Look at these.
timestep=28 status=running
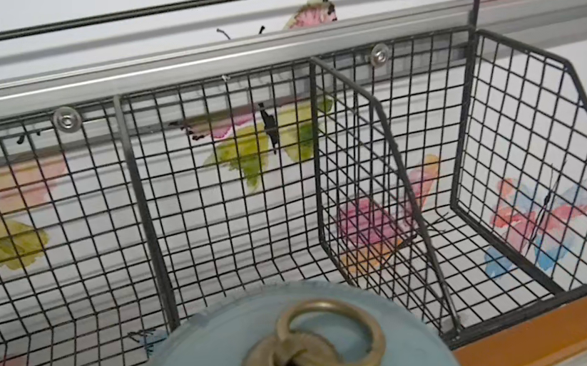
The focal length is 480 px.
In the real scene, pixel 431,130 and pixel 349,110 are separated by 87 mm, point to point.
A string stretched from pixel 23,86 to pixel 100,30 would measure 50 mm.
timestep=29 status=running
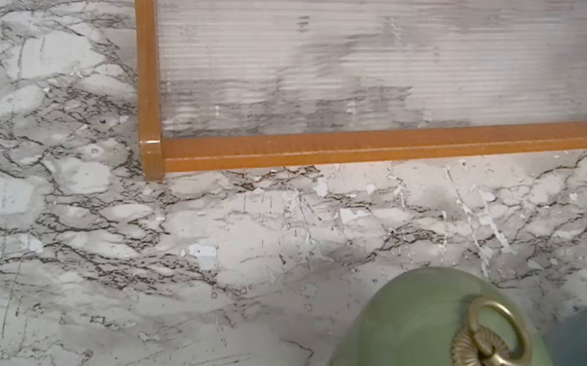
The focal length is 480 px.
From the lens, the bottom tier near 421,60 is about 366 mm away.
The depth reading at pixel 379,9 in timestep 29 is 389 mm.
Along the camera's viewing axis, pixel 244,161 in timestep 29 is 269 mm out.
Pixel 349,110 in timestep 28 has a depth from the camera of 325 mm.
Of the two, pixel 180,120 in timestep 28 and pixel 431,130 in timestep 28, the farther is pixel 431,130 in timestep 28.
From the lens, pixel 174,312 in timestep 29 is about 238 mm away.
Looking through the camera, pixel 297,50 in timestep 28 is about 288 mm away.
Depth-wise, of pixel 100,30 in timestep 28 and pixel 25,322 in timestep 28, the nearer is pixel 100,30 in timestep 28.
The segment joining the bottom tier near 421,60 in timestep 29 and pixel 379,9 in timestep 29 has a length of 57 mm.
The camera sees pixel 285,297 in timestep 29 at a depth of 252 mm.
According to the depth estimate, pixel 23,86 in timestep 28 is 248 mm from the camera.
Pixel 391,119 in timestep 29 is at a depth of 330 mm.
